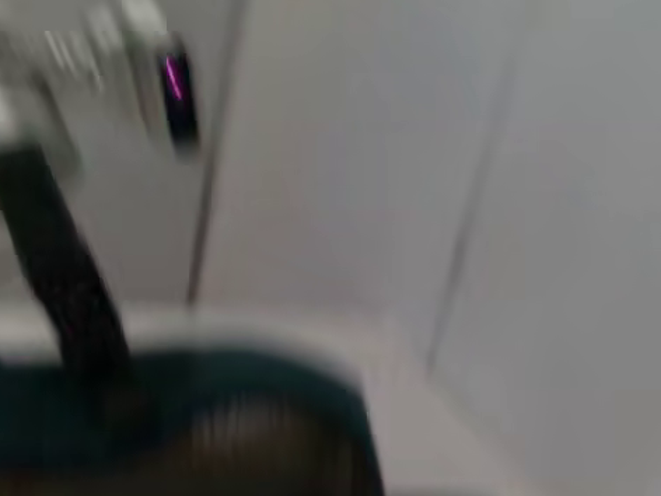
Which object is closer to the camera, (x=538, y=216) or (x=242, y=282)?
(x=538, y=216)

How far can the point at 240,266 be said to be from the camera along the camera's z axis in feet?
4.20

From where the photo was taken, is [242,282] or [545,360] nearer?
[545,360]

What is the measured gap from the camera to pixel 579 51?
1.908 ft

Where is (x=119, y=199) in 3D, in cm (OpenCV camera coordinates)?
(-35.2, -8.0, 143.7)

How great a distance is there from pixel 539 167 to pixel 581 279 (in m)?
0.09

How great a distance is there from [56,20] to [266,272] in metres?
0.52

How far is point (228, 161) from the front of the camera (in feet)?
4.38

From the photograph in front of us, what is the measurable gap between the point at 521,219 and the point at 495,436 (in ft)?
0.58

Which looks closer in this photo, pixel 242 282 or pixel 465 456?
pixel 465 456

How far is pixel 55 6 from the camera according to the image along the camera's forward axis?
1.31 metres

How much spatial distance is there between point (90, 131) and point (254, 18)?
0.34 meters

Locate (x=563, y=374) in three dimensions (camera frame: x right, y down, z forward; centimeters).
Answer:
(16.5, 9.0, 59.6)

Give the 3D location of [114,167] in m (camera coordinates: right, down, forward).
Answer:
(-0.355, -0.132, 1.416)

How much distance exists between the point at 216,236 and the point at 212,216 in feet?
0.17

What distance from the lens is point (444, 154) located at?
739mm

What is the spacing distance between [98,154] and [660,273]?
1.08 metres

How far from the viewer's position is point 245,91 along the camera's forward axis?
1.27 m

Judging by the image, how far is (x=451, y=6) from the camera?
0.73m

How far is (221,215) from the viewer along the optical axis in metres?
1.35

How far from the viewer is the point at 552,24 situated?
608 millimetres
